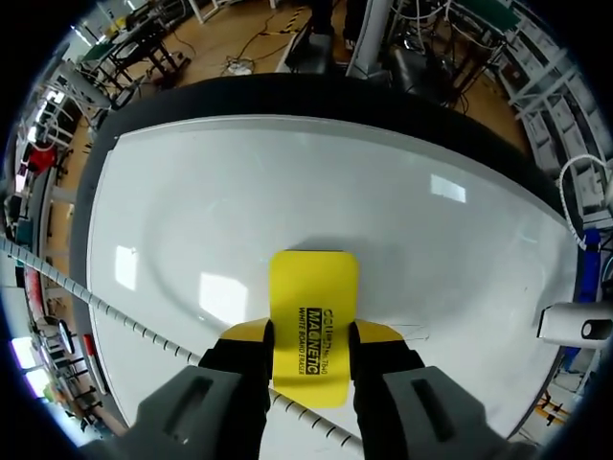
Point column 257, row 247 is 0mm above the table.
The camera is 137mm above the table.
